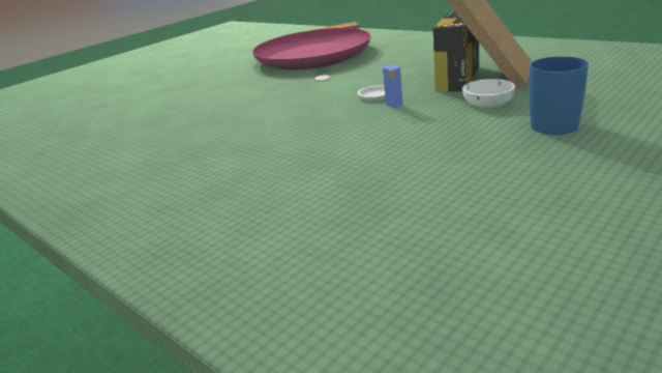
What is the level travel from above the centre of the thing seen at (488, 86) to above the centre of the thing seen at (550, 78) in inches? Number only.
5
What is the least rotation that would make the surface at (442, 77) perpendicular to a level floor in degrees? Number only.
0
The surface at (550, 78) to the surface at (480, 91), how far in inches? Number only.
7
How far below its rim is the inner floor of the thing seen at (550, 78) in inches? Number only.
3
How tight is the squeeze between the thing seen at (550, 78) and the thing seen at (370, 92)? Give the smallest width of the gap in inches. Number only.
8
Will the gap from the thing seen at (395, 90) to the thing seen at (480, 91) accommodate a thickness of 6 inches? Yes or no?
no
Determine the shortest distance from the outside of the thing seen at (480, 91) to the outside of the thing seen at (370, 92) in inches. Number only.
4
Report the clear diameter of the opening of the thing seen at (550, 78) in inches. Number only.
2
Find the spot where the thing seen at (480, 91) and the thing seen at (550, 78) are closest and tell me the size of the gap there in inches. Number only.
2
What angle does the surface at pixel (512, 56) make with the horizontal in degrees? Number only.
54
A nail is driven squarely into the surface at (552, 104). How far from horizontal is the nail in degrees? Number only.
3
